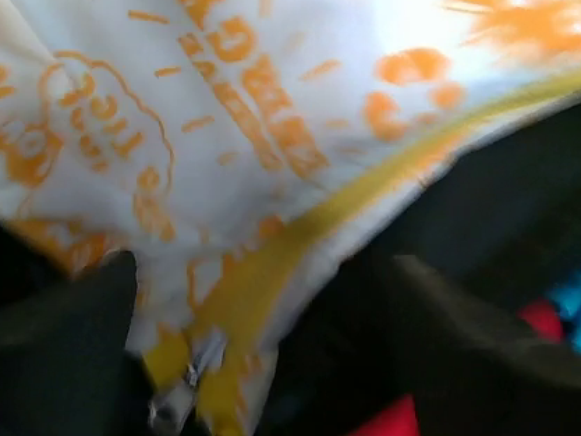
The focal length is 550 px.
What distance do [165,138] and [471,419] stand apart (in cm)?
10.1

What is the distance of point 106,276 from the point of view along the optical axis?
12.8 cm

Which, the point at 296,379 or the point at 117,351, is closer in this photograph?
the point at 117,351

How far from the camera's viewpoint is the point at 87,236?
0.150 metres

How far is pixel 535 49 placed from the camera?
16.4 centimetres

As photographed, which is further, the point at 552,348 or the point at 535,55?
the point at 535,55

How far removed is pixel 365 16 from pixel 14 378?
0.400 feet

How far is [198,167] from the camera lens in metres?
0.153

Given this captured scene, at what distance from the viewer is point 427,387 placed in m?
0.116

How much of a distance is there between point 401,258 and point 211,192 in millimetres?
57

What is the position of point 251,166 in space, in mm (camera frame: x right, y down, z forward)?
(-11, -15, 160)

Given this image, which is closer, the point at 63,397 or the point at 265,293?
the point at 63,397

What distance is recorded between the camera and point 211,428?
0.176 m

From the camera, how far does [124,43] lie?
0.138 metres

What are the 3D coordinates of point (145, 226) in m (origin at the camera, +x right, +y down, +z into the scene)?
(-0.041, 0.002, 0.153)

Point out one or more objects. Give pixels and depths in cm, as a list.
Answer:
- pouch (266, 74): 15.0 cm

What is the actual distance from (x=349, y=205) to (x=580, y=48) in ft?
0.280

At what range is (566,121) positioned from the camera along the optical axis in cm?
17.6
